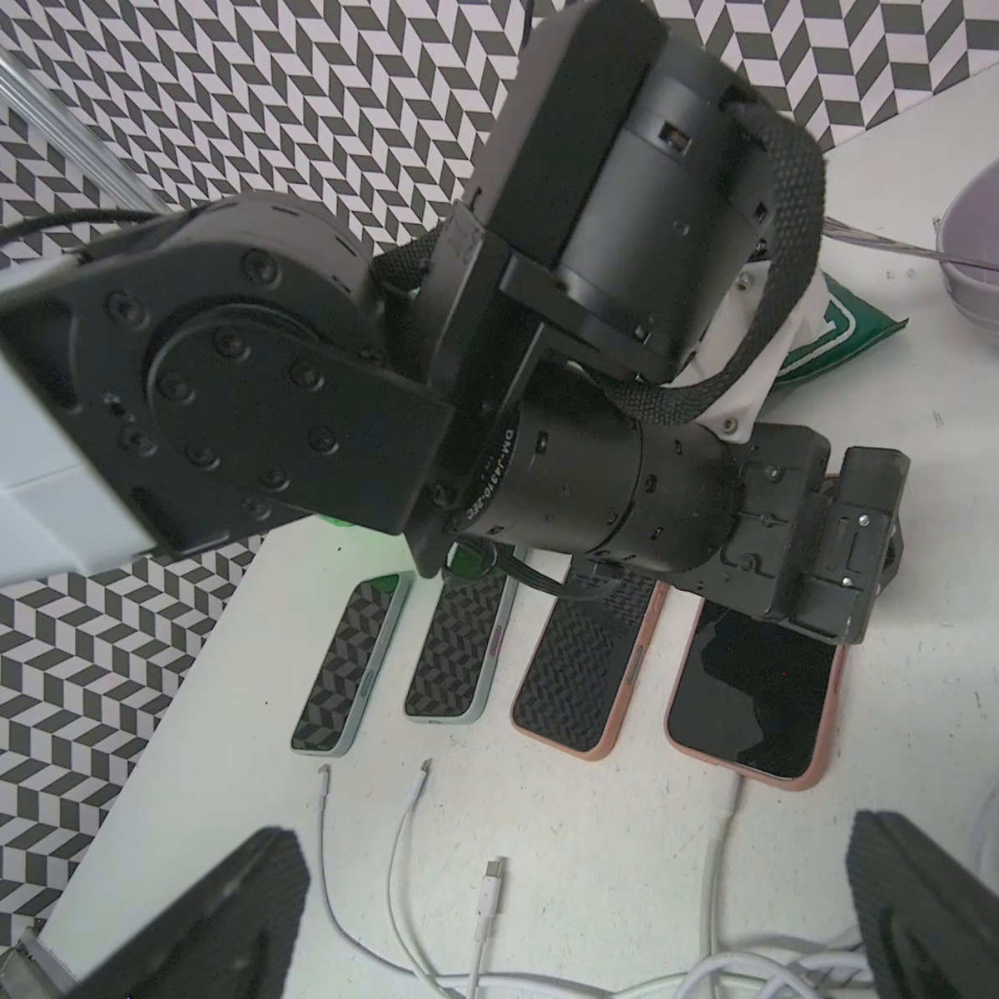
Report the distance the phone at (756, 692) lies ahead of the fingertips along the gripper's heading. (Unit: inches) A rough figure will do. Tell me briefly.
5in forward.
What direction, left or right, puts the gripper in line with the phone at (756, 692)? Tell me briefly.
Pretty sure it's right.
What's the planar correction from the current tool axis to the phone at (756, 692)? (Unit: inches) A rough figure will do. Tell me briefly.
The gripper should go 4in right and 3in down.
